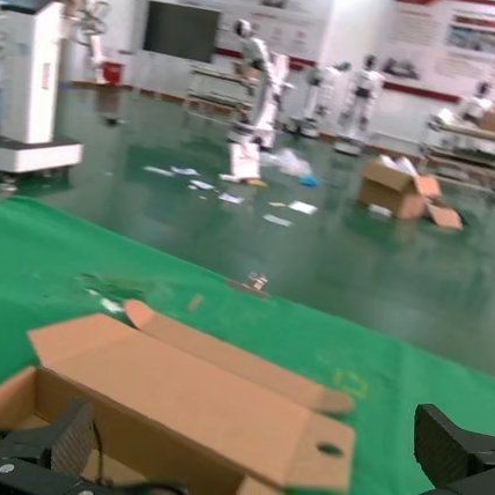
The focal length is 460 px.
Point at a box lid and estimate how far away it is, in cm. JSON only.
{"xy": [287, 445], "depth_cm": 39.9}
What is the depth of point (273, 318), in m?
0.67
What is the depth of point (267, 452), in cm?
37.7
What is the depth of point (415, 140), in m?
5.95
